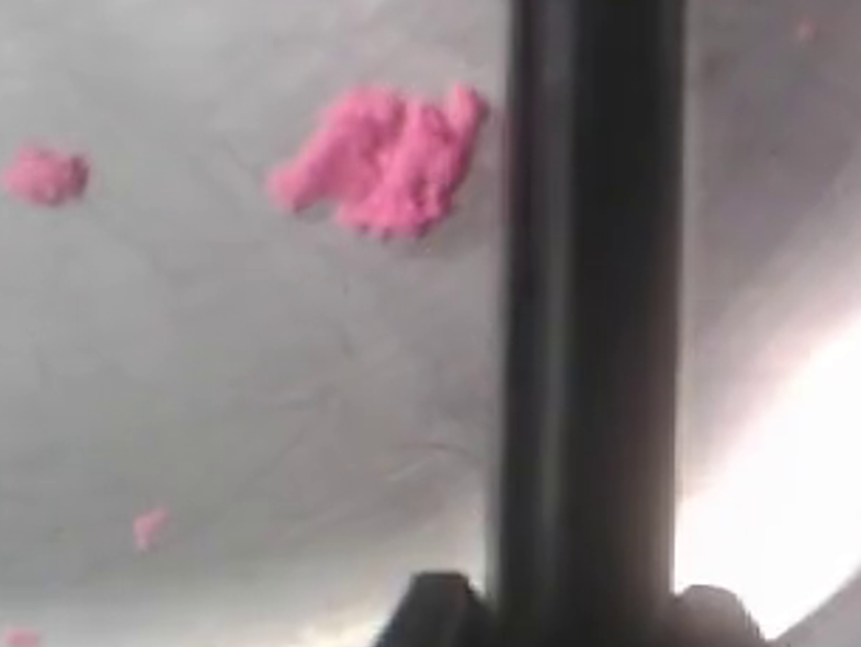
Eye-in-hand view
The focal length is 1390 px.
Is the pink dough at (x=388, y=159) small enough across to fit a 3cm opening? Yes
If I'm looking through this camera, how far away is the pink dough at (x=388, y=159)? 13.0cm
